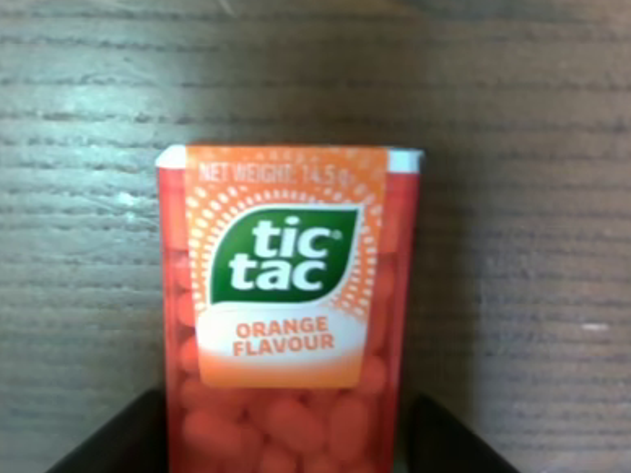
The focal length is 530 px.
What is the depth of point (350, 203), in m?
0.07
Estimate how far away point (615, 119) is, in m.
0.09
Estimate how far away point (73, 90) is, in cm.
8.6
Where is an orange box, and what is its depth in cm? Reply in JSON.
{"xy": [287, 216], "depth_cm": 7.5}
